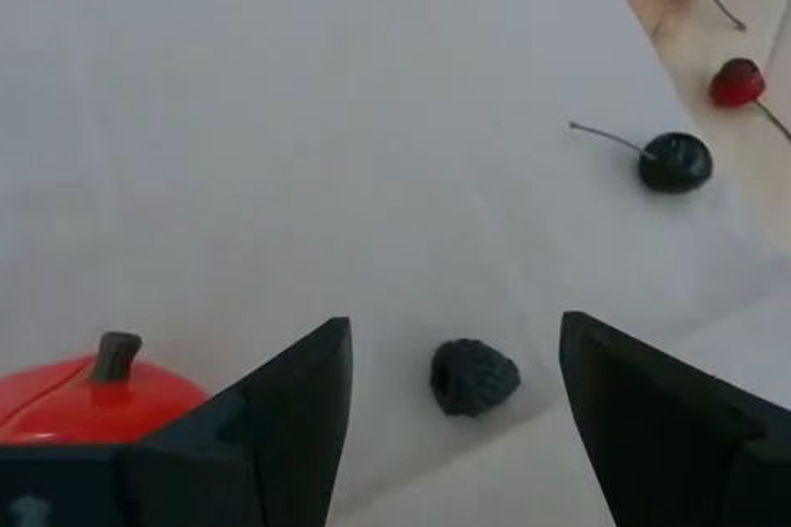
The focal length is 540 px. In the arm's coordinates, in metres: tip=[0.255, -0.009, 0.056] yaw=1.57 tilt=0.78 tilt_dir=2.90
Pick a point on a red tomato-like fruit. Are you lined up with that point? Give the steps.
Red tomato-like fruit: at (60, 405)
Going straight down, the gripper lands at: (390, 385)
Gap right in the picture ~ -0.080 m
Gap up in the picture ~ -0.012 m
Picture right, in the arm's axes = (cos(yaw), sin(yaw)) = (cos(1.57), sin(1.57)) = (0.001, 1.000)
Picture up, in the arm's axes = (-sin(yaw), cos(yaw)) = (-1.000, 0.001)
Move = gap right * picture right + gap up * picture up = -0.080 * (0.001, 1.000) + (-0.012) * (-1.000, 0.001) = (0.012, -0.080) m
Target = tip + move = (0.255, -0.009) + (0.012, -0.080) = (0.267, -0.089) m
Length of the move = sqrt(0.012**2 + (-0.080)**2) = 0.081 m
Lined up (within 0.02 m)? 0.081 >= 0.02, so no
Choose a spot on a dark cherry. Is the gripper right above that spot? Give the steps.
Dark cherry: at (677, 161)
Going straight down, the gripper lands at: (390, 385)
Gap right in the picture ~ 0.105 m
Gap up in the picture ~ 0.082 m
Picture right, in the arm's axes = (cos(yaw), sin(yaw)) = (cos(1.57), sin(1.57)) = (0.001, 1.000)
Picture up, in the arm's axes = (-sin(yaw), cos(yaw)) = (-1.000, 0.001)
Move = gap right * picture right + gap up * picture up = 0.105 * (0.001, 1.000) + 0.082 * (-1.000, 0.001) = (-0.082, 0.105) m
Target = tip + move = (0.255, -0.009) + (-0.082, 0.105) = (0.173, 0.096) m
Length of the move = sqrt((-0.082)**2 + 0.105**2) = 0.133 m
Lined up (within 0.02 m)? 0.133 >= 0.02, so no
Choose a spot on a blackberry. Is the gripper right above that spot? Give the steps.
Blackberry: at (474, 375)
Going straight down, the gripper lands at: (390, 385)
Gap right in the picture ~ 0.023 m
Gap up in the picture ~ 0.002 m
Picture right, in the arm's axes = (cos(yaw), sin(yaw)) = (cos(1.57), sin(1.57)) = (0.001, 1.000)
Picture up, in the arm's axes = (-sin(yaw), cos(yaw)) = (-1.000, 0.001)
Move = gap right * picture right + gap up * picture up = 0.023 * (0.001, 1.000) + 0.002 * (-1.000, 0.001) = (-0.002, 0.023) m
Target = tip + move = (0.255, -0.009) + (-0.002, 0.023) = (0.253, 0.014) m
Length of the move = sqrt((-0.002)**2 + 0.023**2) = 0.023 m
Lined up (within 0.02 m)? 0.023 >= 0.02, so no
